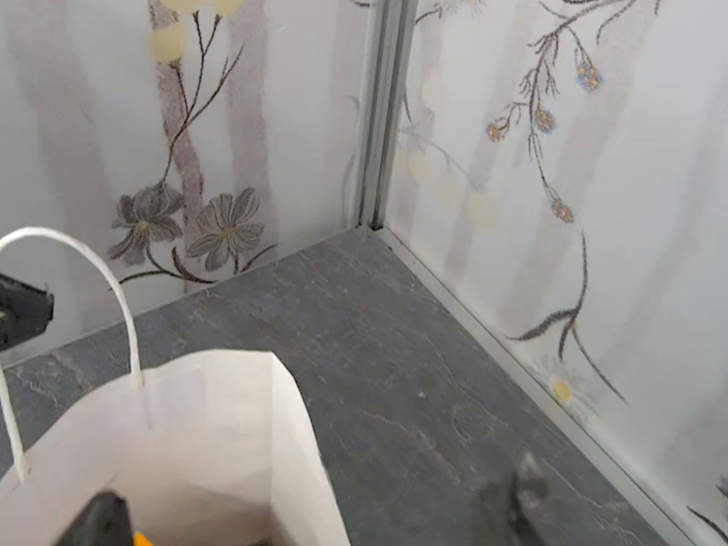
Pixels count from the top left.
If I'm looking through this camera, how far away is the point at column 680, row 444?
1) 42.8in 2) 23.9in 3) 76.4in 4) 136.6in
2) 23.9in
Report the depth difference of the point at column 571, row 433 with respect to the point at column 85, row 98.
1) 3.3in 2) 7.5in 3) 5.0in
3) 5.0in
Figure out whether the point at column 47, row 131 or the point at column 13, row 526 is nearer the camera.
1) the point at column 13, row 526 2) the point at column 47, row 131
1) the point at column 13, row 526
The point at column 602, row 66 and the point at column 219, row 314: which of them is farther from the lens?
1) the point at column 602, row 66 2) the point at column 219, row 314
2) the point at column 219, row 314
Please determine how far apart the point at column 219, row 314 and the point at column 602, row 66 are.
1) 29.7in 2) 17.6in
2) 17.6in
For the log: distance between the point at column 13, row 526 and the point at column 47, row 131?
1) 6.7in 2) 14.4in 3) 30.7in
2) 14.4in
